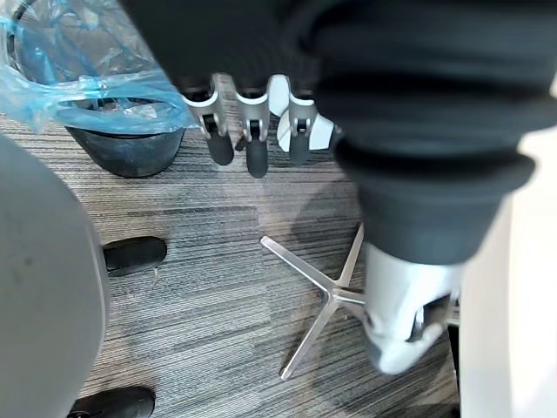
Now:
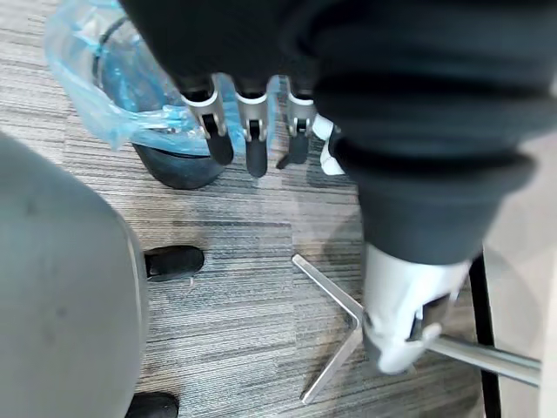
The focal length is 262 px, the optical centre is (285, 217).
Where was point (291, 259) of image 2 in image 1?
[260, 242]
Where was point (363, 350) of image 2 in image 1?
[336, 323]
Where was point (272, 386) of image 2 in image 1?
[250, 366]
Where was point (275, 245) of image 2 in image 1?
[242, 228]
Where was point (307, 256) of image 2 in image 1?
[276, 237]
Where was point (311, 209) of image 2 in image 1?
[275, 189]
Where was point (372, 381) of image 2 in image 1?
[347, 350]
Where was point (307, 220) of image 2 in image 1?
[273, 201]
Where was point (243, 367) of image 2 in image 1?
[219, 352]
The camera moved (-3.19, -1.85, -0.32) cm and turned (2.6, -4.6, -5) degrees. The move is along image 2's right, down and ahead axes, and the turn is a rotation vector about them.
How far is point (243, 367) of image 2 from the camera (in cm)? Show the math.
In image 1: (219, 352)
Lens distortion: small
Corrected for the turn = (219, 352) rotated by (-2.6, 4.6, 5) degrees = (228, 359)
Shift in x = 228 − 243 = -15 px
Pixels from centre = 228 − 285 = -57 px
Depth = (focal length × move right − pixels from centre × move ahead) ÷ shift = (262 × (-3.19) − (-57) × (-0.32)) ÷ (-15) = (-835.78 − 18.24) ÷ (-15) = -854.02 ÷ (-15) = 56.9 cm
